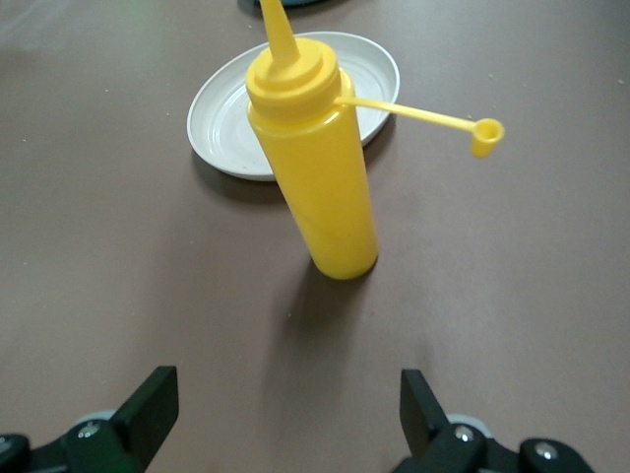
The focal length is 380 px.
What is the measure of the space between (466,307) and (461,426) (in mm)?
134

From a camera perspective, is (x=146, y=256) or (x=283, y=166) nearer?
(x=283, y=166)

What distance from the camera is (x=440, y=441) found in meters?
0.10

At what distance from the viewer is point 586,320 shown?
0.21 meters

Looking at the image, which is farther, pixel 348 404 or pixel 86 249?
pixel 86 249

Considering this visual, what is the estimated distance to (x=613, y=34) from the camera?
34.0cm

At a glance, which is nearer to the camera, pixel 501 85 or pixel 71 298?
pixel 71 298

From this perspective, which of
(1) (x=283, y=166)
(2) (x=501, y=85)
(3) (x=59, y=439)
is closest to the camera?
(3) (x=59, y=439)

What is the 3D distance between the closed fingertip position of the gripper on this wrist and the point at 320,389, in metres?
0.06

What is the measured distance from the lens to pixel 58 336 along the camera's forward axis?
278mm

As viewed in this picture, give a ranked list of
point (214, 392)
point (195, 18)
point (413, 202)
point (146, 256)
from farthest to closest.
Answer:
point (195, 18)
point (146, 256)
point (413, 202)
point (214, 392)

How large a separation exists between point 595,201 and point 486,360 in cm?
13.6

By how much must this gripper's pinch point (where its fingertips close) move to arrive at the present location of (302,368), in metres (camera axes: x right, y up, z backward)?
(0.002, -0.018, -0.065)

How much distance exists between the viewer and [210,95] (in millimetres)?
380

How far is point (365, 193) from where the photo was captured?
20.4 centimetres

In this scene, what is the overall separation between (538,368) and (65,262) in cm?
35.5

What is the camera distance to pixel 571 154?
277 mm

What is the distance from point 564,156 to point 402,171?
0.385 ft

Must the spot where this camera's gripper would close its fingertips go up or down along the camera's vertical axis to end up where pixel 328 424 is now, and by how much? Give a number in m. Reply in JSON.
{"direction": "down", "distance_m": 0.042}

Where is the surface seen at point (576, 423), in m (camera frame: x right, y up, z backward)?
(0.129, -0.092, -0.187)

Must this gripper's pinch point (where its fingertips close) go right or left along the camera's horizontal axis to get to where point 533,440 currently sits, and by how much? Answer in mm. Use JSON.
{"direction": "right", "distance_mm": 68}

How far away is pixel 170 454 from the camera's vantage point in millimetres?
216

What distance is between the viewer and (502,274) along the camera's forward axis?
0.778ft

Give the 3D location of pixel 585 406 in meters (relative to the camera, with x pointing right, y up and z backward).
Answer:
(0.135, -0.085, -0.191)

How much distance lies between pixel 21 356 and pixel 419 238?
0.30m

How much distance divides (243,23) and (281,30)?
1.397 feet

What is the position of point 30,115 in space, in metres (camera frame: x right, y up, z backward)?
(-0.359, 0.153, -0.471)
